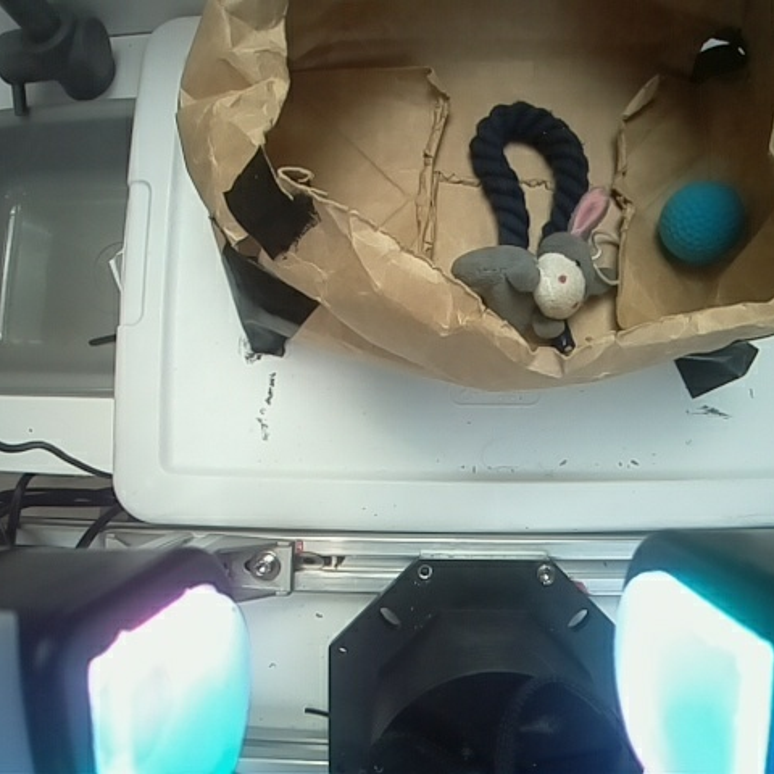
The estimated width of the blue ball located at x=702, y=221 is 3.9 centimeters.
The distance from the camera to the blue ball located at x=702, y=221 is 25.3 centimeters.
